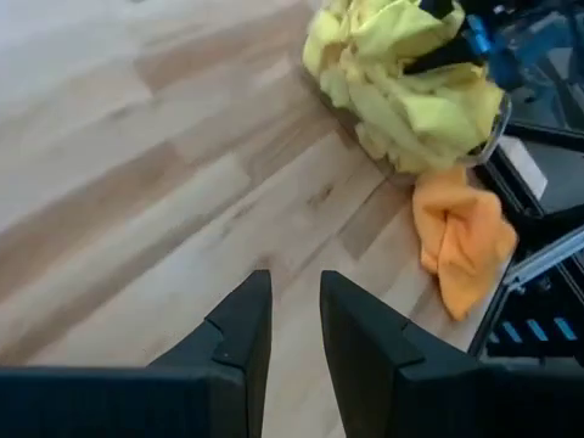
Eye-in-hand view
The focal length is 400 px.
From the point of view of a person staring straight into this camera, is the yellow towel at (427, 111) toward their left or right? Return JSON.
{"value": "left"}
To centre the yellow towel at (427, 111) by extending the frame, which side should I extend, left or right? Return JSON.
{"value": "right"}
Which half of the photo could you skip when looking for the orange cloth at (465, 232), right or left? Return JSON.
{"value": "left"}
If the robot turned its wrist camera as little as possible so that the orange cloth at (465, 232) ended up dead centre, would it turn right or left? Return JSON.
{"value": "right"}
